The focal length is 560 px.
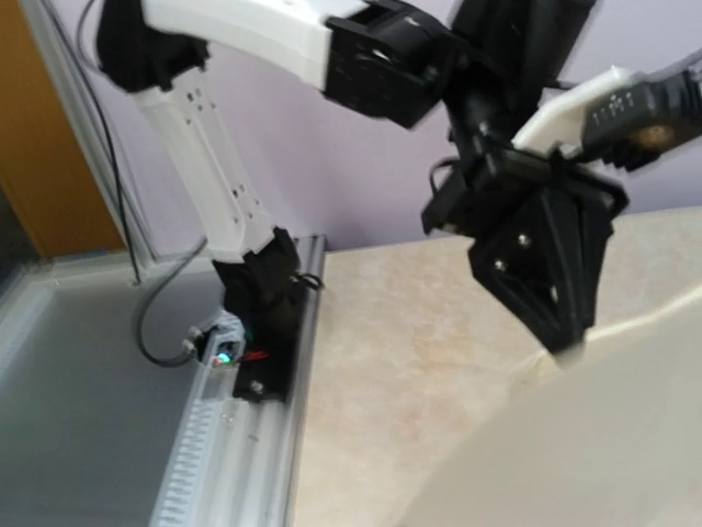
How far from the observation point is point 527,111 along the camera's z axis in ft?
1.016

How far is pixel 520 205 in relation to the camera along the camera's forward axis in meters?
0.266

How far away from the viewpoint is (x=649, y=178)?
761 mm

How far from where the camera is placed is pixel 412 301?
27.38 inches

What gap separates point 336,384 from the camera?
0.610 metres

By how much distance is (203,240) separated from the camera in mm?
868

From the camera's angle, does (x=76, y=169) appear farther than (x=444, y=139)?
Yes

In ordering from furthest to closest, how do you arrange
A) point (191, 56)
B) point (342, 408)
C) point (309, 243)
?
point (309, 243)
point (342, 408)
point (191, 56)

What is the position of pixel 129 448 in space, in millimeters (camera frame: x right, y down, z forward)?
(-241, 206, 585)

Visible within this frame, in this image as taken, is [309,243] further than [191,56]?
Yes

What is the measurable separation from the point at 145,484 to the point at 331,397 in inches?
8.60

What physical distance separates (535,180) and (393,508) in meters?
0.342

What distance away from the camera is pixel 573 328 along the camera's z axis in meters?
0.237

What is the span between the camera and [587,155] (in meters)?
0.247

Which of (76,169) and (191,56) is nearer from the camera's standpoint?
(191,56)

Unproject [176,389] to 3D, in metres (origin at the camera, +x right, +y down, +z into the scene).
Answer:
(-0.204, 0.151, 0.649)

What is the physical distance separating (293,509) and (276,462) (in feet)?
0.190

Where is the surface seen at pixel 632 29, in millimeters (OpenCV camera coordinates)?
(365, -298, 634)

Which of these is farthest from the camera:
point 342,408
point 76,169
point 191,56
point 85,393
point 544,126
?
point 76,169

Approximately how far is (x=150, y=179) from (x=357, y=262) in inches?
13.11

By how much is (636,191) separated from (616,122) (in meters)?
0.645

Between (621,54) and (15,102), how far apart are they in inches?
55.65

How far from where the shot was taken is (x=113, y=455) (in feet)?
1.906
